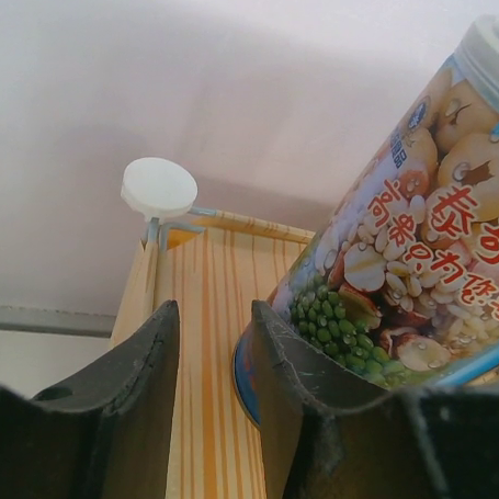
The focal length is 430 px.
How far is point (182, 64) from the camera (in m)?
0.27
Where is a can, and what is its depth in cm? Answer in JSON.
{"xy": [432, 279], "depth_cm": 9.9}
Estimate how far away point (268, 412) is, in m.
0.10
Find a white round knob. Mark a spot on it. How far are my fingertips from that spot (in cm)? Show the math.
Where the fingertips would meet: at (214, 312), depth ≈ 14.9 cm
White round knob: at (159, 189), depth ≈ 20.3 cm
Forward = object depth - fingertip depth = 20.3 - 14.9 = 5.4 cm
Right of the fingertips ≈ -2.7 cm
Down from the fingertips ≈ -5.1 cm
Total distance = sqrt(forward^2 + right^2 + down^2) = sqrt(5.4^2 + (-2.7)^2 + (-5.1)^2) = 7.9 cm
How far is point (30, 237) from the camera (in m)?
0.39
